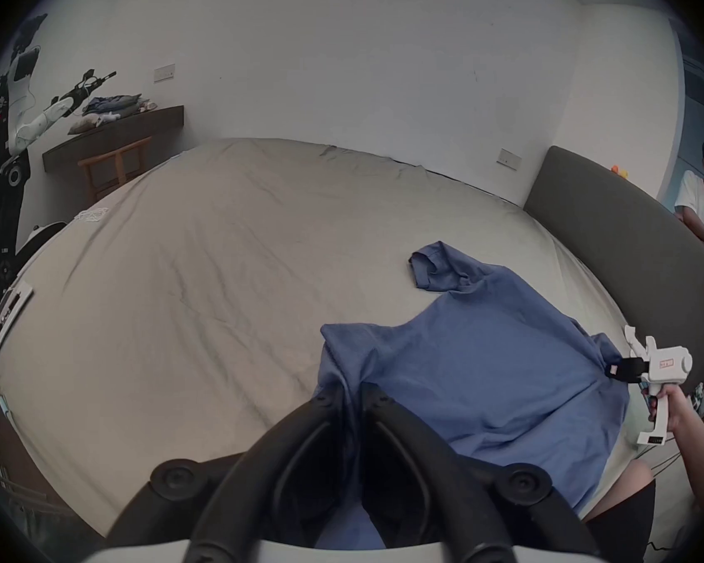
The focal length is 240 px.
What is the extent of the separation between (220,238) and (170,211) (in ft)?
0.67

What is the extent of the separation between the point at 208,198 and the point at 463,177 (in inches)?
51.91

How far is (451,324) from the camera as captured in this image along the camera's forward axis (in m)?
0.34

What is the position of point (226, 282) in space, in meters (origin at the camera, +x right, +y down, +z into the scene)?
(-0.177, 0.001, 0.307)

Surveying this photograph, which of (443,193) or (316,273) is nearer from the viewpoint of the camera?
(316,273)

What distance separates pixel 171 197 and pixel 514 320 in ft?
2.69

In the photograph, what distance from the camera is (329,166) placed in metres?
0.84

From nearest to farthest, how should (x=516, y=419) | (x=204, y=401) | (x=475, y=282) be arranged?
(x=204, y=401) < (x=516, y=419) < (x=475, y=282)

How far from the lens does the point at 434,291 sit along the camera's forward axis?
0.38 metres

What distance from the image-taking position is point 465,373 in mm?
270

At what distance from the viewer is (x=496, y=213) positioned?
0.89 meters

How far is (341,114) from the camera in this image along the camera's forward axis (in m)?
1.03

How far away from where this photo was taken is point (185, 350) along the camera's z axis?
0.716ft

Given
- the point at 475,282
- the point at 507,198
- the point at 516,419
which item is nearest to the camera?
the point at 516,419

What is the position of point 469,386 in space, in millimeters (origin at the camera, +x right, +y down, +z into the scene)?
(148, 131, 255)

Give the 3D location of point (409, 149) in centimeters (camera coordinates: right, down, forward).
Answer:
(31.1, -72.2, 114.6)

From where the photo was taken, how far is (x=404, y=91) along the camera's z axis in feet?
3.07

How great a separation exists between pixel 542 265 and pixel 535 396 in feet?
1.76

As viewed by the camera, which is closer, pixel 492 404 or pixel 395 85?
pixel 492 404

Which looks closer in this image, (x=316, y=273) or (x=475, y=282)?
(x=316, y=273)

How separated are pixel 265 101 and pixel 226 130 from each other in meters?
0.29

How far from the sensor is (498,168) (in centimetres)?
115.7

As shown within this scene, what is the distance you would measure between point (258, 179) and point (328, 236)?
35.7cm
